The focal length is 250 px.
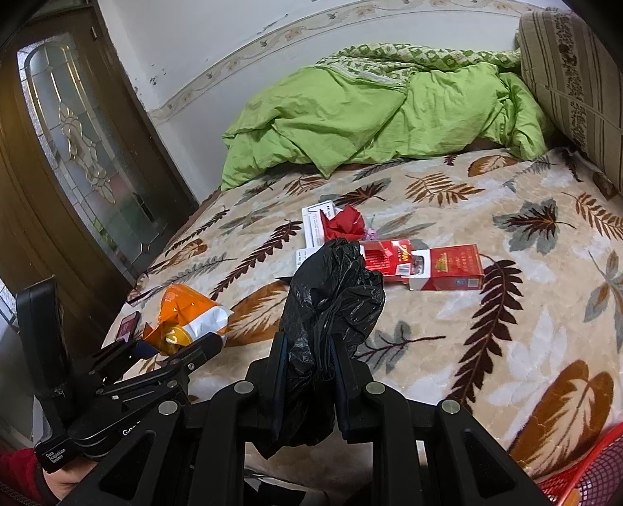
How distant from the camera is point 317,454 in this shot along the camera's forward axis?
167 millimetres

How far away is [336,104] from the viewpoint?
0.599 m

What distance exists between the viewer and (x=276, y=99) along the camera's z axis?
663 mm

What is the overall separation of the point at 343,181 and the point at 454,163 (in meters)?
0.282

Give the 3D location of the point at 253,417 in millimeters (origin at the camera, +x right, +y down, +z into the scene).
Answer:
(-18, 51, 65)

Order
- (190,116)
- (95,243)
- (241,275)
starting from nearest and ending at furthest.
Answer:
(241,275) < (95,243) < (190,116)

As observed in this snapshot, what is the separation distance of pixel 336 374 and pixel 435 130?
2.179 feet

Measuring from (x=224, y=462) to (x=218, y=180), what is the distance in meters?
1.351

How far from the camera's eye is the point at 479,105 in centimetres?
45.4

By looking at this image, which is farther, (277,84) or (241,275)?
(277,84)

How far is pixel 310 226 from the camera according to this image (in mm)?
385

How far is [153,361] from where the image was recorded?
1.031ft

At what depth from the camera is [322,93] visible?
1.997 feet

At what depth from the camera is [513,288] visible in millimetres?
209

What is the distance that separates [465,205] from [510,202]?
9.0cm

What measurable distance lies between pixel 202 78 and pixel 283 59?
0.407 m

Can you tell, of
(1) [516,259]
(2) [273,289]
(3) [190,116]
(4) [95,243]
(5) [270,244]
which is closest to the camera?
(1) [516,259]

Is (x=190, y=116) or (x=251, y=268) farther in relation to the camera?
(x=190, y=116)

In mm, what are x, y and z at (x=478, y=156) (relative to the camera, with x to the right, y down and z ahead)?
(419, -252, 497)

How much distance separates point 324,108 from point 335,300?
634 millimetres

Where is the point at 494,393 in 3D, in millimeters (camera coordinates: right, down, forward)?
(157, 114, 143)

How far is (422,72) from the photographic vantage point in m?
0.580

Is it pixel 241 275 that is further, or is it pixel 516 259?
pixel 241 275
